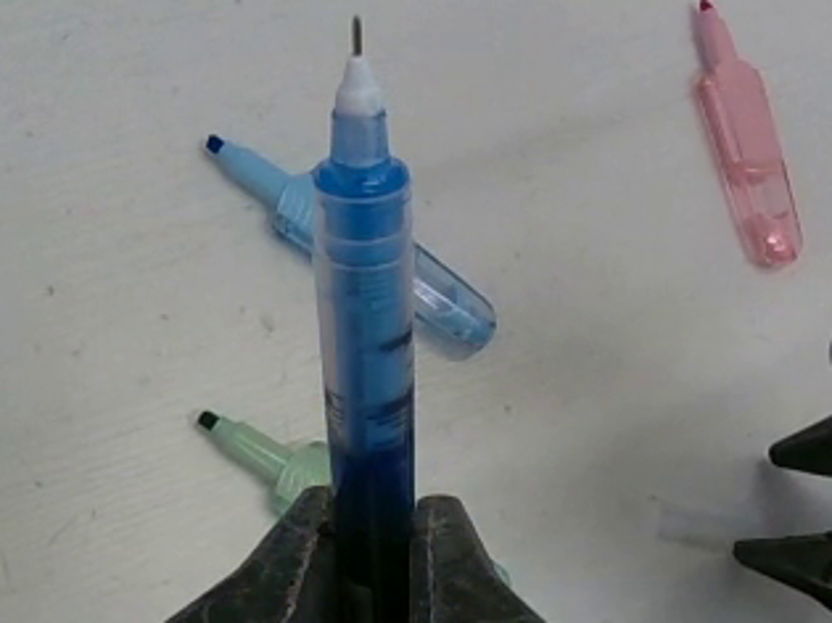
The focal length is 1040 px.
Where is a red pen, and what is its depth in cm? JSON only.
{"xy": [732, 93], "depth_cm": 42.0}
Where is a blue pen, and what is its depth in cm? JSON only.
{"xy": [363, 186], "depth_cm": 9.7}
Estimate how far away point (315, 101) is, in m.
0.371
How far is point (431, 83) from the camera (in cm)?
38.8
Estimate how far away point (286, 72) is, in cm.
37.0
